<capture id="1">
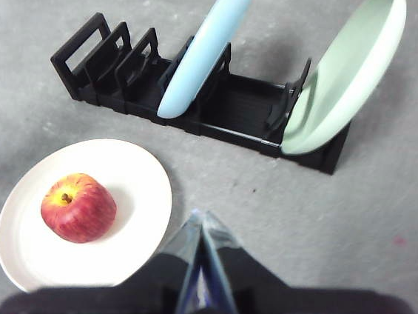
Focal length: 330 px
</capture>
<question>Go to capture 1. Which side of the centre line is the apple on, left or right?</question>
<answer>left</answer>
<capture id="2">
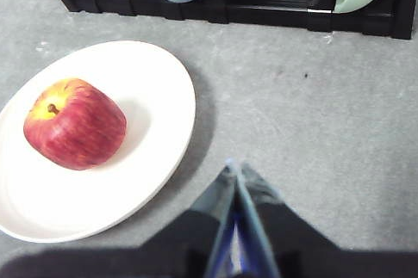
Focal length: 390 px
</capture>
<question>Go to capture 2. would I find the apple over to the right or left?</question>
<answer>left</answer>
